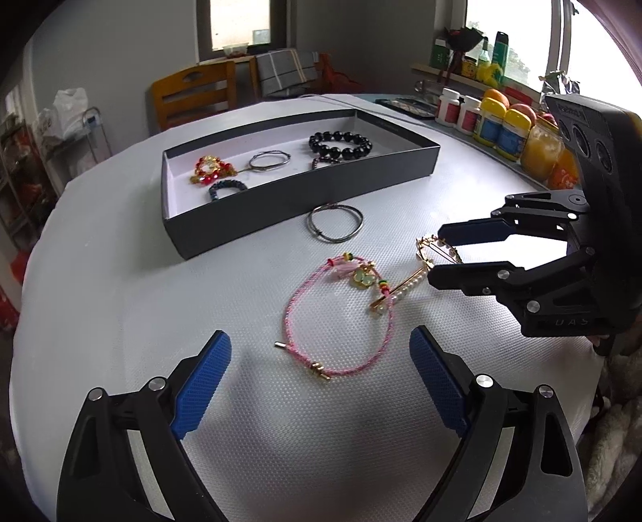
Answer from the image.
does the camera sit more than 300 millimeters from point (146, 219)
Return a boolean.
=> False
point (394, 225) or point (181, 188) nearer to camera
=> Point (394, 225).
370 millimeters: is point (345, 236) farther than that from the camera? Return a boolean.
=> False
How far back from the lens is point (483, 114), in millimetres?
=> Around 369 millimeters.
